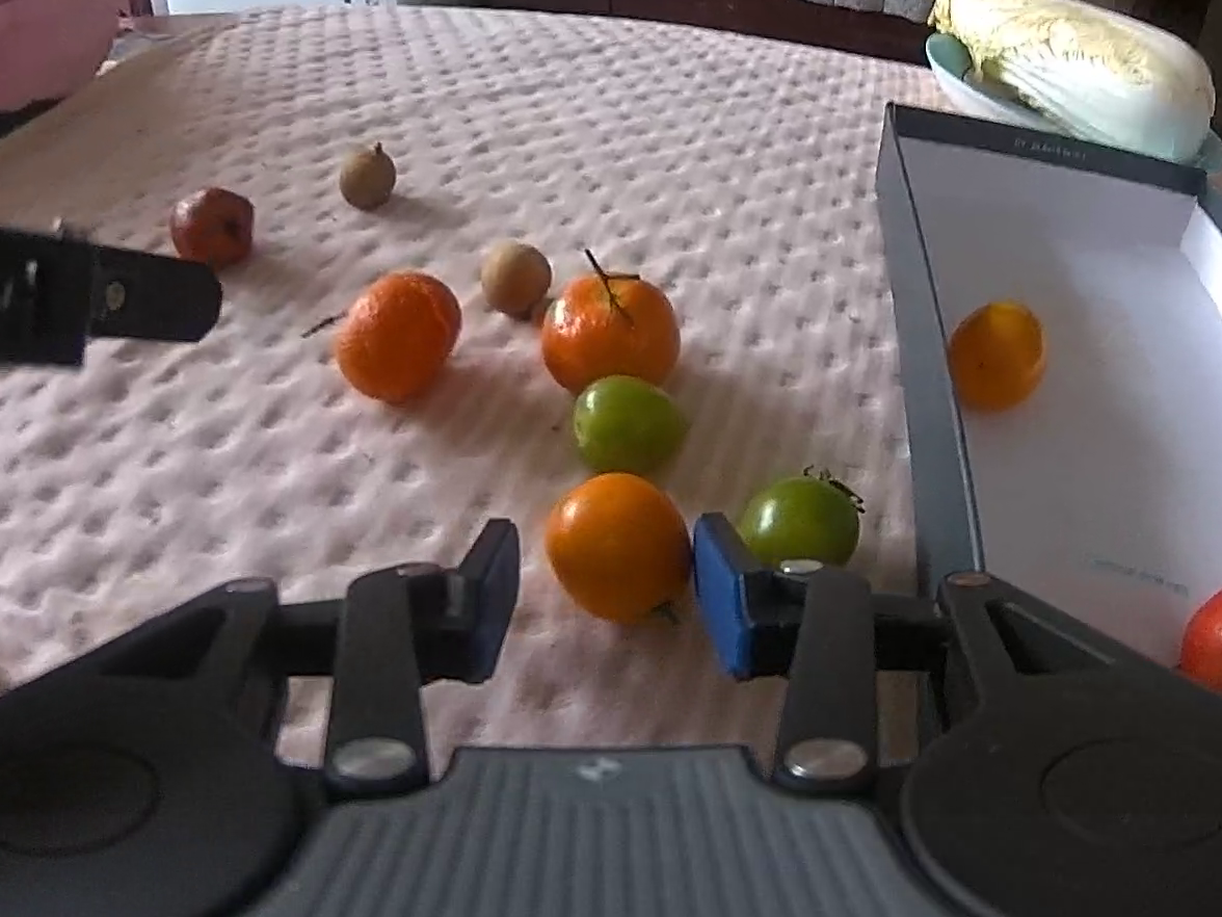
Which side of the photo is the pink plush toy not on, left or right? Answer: Right.
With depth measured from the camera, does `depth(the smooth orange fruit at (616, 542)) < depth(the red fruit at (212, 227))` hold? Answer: Yes.
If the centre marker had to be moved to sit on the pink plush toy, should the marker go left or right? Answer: Left.
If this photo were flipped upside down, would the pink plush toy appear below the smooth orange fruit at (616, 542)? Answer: Yes.
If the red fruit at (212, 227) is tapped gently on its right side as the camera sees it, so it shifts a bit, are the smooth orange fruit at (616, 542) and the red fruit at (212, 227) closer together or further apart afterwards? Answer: Further apart.
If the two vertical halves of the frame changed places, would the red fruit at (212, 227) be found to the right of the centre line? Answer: Yes.
